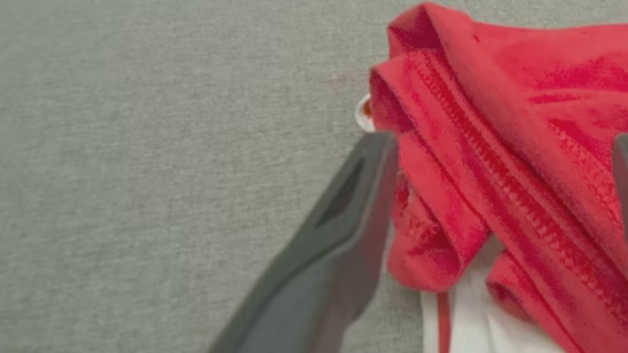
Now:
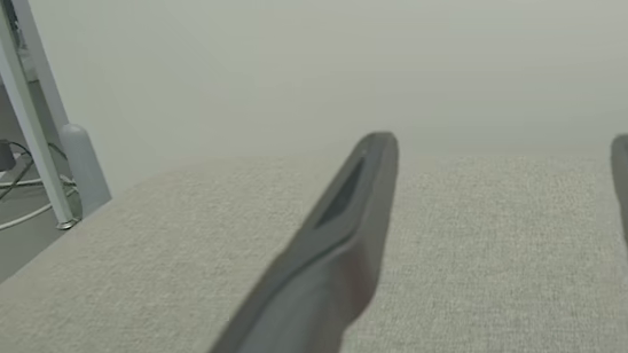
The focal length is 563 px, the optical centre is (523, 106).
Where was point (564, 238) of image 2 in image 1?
[215, 15]
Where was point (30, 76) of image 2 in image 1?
out of view
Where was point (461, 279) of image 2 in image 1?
[53, 72]
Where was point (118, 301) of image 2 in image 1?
out of view
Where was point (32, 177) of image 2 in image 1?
out of view
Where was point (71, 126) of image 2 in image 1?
out of view
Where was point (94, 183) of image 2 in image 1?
out of view
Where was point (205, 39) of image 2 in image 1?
out of view
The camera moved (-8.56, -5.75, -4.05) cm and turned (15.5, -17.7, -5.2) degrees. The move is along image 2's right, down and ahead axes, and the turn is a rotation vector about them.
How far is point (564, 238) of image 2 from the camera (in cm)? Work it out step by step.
Match in image 1: (215, 15)
Lens distortion: small
With the camera's turn undone = (215, 15) rotated by (-15.5, 17.7, 5.2) degrees = (418, 154)
Disparity in x = 418 − 564 = -146 px
Pixels from centre = 418 − 523 = -105 px
Depth = (focal length × move right − pixels from centre × move ahead) ÷ disparity = (563 × (-8.56) − (-105) × (-4.05)) ÷ (-146) = (-4819.28 − 425.25) ÷ (-146) = -5244.53 ÷ (-146) = 35.9 cm
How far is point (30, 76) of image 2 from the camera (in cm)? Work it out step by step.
Match in image 1: out of view, so can't triangulate
Depth by eye ≈ 93.8 cm
